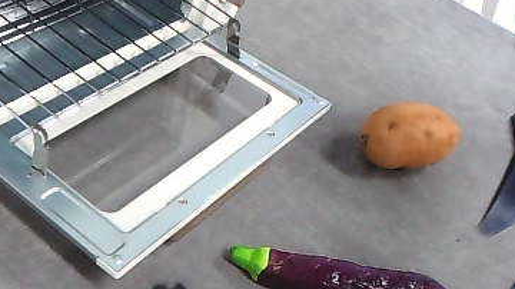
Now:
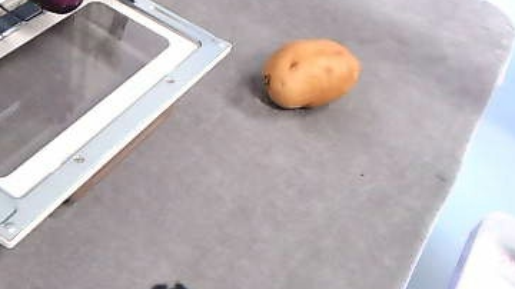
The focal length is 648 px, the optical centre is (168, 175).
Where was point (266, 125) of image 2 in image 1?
[361, 183]
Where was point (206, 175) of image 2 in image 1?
[300, 227]
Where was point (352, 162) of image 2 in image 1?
[448, 226]
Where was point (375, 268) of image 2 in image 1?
out of view
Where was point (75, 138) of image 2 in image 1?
[180, 181]
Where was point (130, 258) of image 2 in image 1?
out of view
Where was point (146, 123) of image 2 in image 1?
[247, 172]
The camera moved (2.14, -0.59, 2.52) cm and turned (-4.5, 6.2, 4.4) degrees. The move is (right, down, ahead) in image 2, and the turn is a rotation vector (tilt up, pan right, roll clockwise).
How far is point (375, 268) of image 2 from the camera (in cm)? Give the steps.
In image 1: out of view, so can't triangulate
Depth by eye ≈ 50.9 cm
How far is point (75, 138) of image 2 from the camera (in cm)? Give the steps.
In image 1: (180, 181)
Lens distortion: small
With the camera's turn undone = (180, 181) rotated by (4.5, -6.2, -4.4) degrees = (108, 132)
Shift in x = 108 − 75 = 33 px
Pixels from centre = 108 − 168 = -60 px
Depth = (focal length × move right − pixels from centre × move ahead) ÷ shift = (648 × 2.14 − (-60) × 2.52) ÷ 33 = (1386.72 − (-151.2)) ÷ 33 = 1537.92 ÷ 33 = 46.6 cm
